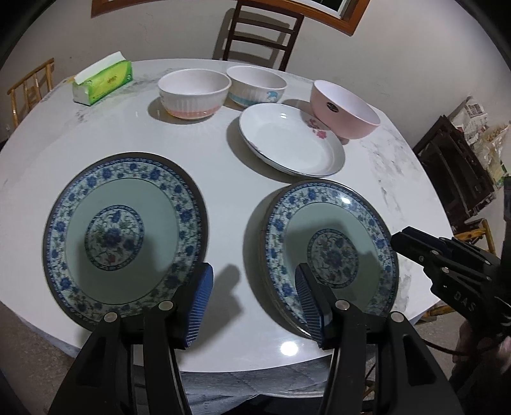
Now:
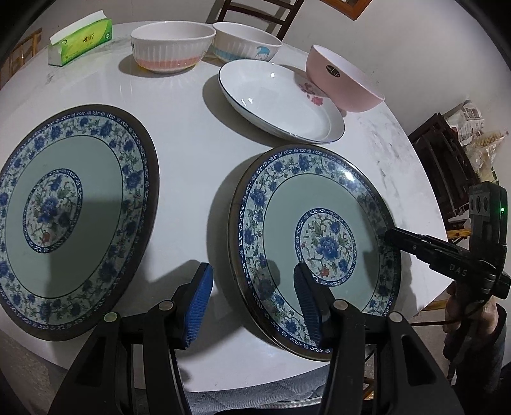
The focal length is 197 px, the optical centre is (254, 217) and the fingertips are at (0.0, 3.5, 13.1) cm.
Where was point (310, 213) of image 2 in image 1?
[318, 233]
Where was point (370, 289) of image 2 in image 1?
[372, 290]
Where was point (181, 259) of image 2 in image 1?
[220, 270]
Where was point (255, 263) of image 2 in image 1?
[278, 271]
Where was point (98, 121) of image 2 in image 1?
[146, 167]
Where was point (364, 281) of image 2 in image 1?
[366, 284]
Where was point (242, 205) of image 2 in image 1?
[267, 231]
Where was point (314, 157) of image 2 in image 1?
[319, 188]
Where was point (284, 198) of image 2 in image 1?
[298, 223]
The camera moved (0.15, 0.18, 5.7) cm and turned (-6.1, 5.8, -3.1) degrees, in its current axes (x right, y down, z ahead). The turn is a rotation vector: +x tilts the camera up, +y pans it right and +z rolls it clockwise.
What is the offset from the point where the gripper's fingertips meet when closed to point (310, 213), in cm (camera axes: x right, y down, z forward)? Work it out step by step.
Same point in image 1: (318, 233)
Lens distortion: too large to triangulate
Estimated depth ≈ 17.2 cm
Right of the camera = (x - centre x) × depth / focal length = (310 - 254) × 17.2 / 197 = 4.9 cm
Down from the camera = (y - centre y) × depth / focal length = (213 - 217) × 17.2 / 197 = -0.3 cm
From the fingertips = (right, down, depth) - fingertips = (4.9, -0.3, 17.2) - (0.0, 3.5, 13.1) = (4.9, -3.8, 4.1) cm
Between the fingers? no
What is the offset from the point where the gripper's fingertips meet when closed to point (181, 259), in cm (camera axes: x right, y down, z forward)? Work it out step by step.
Same point in image 1: (220, 270)
Lens distortion: too large to triangulate
Estimated depth ≈ 12.6 cm
Right of the camera ≈ -5.0 cm
Down from the camera ≈ 2.9 cm
From the fingertips = (right, down, depth) - fingertips = (-5.0, 2.9, 12.6) - (0.0, 3.5, 13.1) = (-5.0, -0.6, -0.5) cm
Between the fingers? maybe
